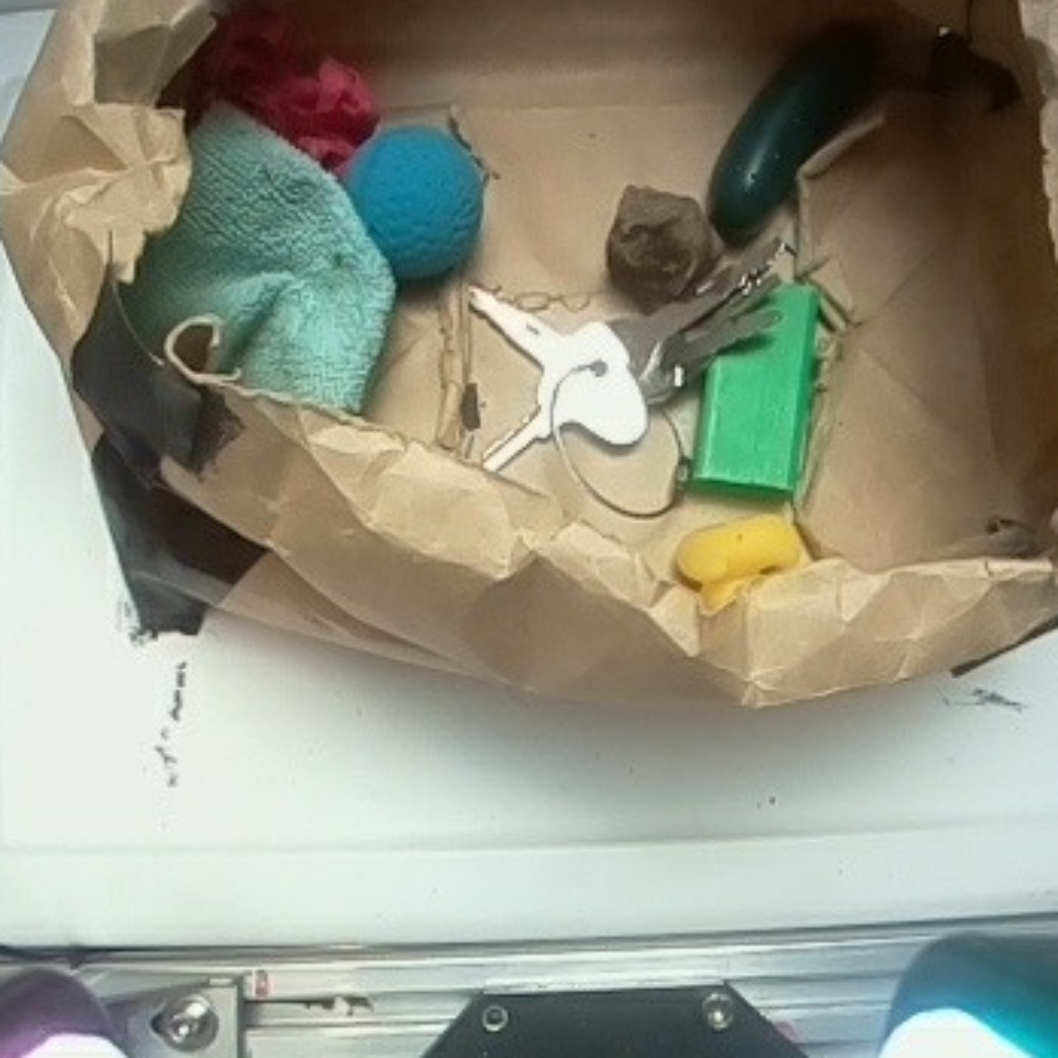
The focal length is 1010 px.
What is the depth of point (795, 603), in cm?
18.8
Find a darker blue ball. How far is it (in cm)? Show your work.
Pixel: (418, 199)
Endpoints: (378, 131), (465, 263)
Apparent size = sqrt((465 - 378)**2 + (263 - 131)**2) = 158 px
Actual size ~ 4.2 cm
Distance from the camera = focal length * actual size / apparent size = 1010 * 4.2 / 158 = 26.8 cm
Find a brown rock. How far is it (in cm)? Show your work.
Pixel: (661, 238)
Endpoints: (642, 311), (680, 195)
Apparent size = sqrt((680 - 642)**2 + (311 - 195)**2) = 122 px
Actual size ~ 3.4 cm
Distance from the camera = focal length * actual size / apparent size = 1010 * 3.4 / 122 = 28.1 cm
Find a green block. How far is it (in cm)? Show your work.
Pixel: (758, 393)
Endpoints: (743, 493), (769, 288)
Apparent size = sqrt((769 - 743)**2 + (493 - 288)**2) = 207 px
Actual size ~ 6.1 cm
Distance from the camera = focal length * actual size / apparent size = 1010 * 6.1 / 207 = 29.8 cm
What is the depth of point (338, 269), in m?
0.272
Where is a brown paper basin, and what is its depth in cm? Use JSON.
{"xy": [551, 612], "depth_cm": 18.7}
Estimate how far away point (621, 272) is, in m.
0.289
